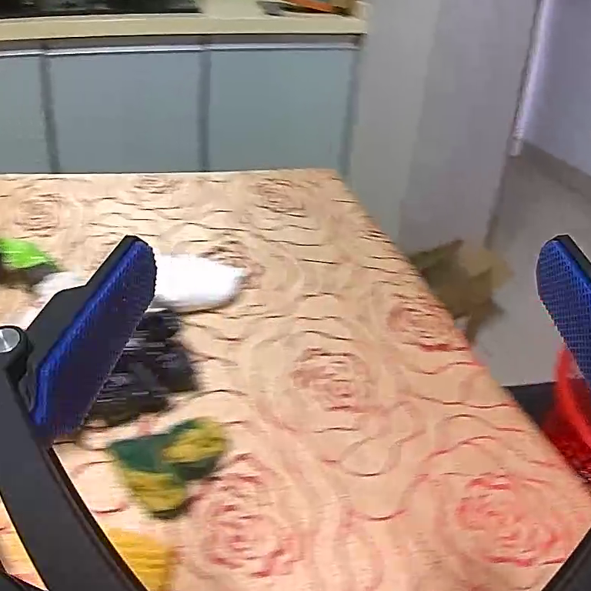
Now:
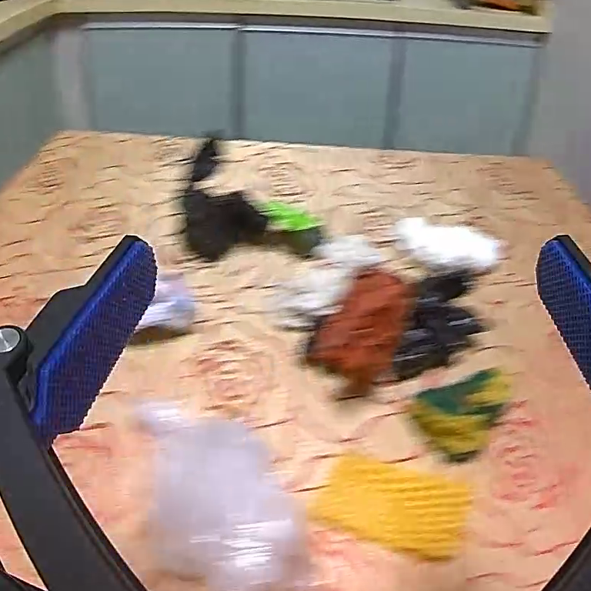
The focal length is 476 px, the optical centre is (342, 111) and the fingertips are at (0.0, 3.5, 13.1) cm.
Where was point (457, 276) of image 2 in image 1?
[158, 316]
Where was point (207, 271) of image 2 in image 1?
out of view
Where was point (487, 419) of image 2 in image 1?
[176, 477]
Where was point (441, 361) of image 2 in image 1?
[153, 407]
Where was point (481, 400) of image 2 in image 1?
[175, 455]
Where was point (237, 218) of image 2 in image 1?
out of view
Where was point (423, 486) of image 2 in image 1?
[132, 542]
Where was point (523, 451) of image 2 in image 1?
[244, 509]
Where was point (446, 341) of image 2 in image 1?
[151, 386]
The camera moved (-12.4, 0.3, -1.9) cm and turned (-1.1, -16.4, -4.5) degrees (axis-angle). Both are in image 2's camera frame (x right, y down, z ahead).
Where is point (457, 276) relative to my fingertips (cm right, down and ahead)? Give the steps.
Same point in image 1: (158, 316)
Lens distortion: too large to triangulate
Depth by eye ≈ 30.8 cm
Right of the camera ≈ 8.0 cm
Down from the camera ≈ 11.4 cm
From the fingertips = (right, down, depth) - fingertips = (8.0, 11.4, 30.8) - (0.0, 3.5, 13.1) = (8.0, 7.9, 17.7) cm
Is that point where the fingertips would close? no
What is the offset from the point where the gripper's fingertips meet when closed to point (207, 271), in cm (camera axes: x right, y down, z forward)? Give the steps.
Same point in image 1: out of view, so can't triangulate
Depth by eye ≈ 35.6 cm
Right of the camera ≈ -10.8 cm
Down from the camera ≈ 12.8 cm
From the fingertips = (right, down, depth) - fingertips = (-10.8, 12.8, 35.6) - (0.0, 3.5, 13.1) = (-10.8, 9.3, 22.5) cm
Is that point where the fingertips would close? no
